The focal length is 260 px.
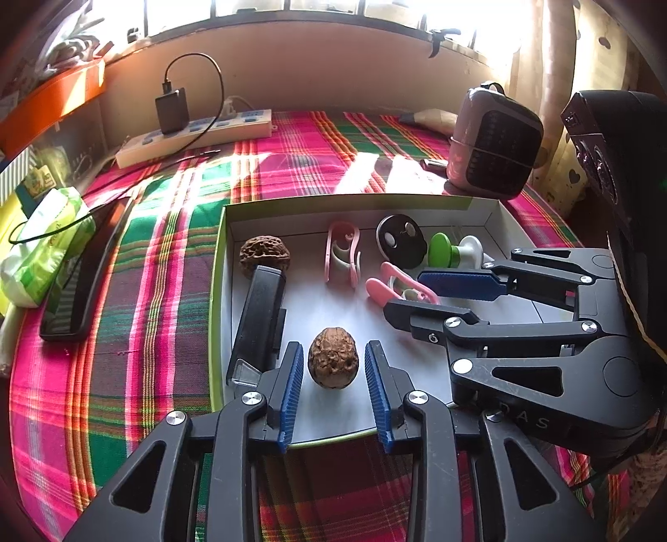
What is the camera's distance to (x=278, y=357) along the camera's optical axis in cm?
12.4

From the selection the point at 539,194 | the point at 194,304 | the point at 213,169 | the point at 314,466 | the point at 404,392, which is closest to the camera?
the point at 404,392

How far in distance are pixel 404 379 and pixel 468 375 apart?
25 mm

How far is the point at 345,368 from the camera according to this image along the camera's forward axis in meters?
0.108

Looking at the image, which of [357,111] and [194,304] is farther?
[357,111]

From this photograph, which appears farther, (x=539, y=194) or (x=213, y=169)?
(x=539, y=194)

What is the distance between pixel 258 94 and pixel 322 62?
0.139 m

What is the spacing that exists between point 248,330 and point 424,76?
591 millimetres

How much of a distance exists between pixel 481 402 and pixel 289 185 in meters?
0.230

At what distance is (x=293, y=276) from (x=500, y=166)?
260mm

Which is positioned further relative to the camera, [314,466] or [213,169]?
[213,169]

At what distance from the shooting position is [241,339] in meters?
0.109

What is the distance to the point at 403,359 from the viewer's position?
0.141 metres

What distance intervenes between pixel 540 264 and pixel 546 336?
2.90 inches

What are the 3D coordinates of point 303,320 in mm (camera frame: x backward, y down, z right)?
(-150, 22, -18)

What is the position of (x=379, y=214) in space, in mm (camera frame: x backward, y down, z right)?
(-191, -53, 36)

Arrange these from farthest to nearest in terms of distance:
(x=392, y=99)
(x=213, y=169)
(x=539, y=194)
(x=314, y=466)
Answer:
(x=392, y=99)
(x=539, y=194)
(x=213, y=169)
(x=314, y=466)

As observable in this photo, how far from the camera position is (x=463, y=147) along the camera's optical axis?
0.743ft

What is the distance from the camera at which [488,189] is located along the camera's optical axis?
0.252 meters

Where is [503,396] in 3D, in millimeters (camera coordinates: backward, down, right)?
(-62, 36, 54)

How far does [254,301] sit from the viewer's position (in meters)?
0.123

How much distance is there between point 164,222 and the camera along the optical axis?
0.194m

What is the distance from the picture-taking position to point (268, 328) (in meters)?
0.118
